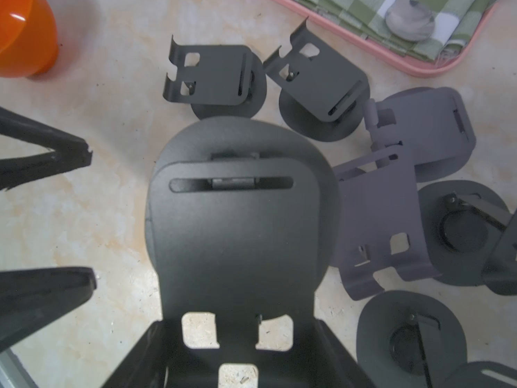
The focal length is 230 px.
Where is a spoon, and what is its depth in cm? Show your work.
Location: (409, 19)
Edges: (386, 22), (415, 0)
Size in the image = √((415 - 386)² + (22 - 0)²) = 36 px
Physical size ≈ 3.2 cm
Distance from the camera = focal length · physical size / size in the image = 230 · 3.2 / 36 = 20.4 cm
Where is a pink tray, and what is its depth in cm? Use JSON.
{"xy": [416, 68], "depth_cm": 21.5}
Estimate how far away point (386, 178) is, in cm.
14.3
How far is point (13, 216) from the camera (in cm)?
25.9
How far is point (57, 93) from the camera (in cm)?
27.6
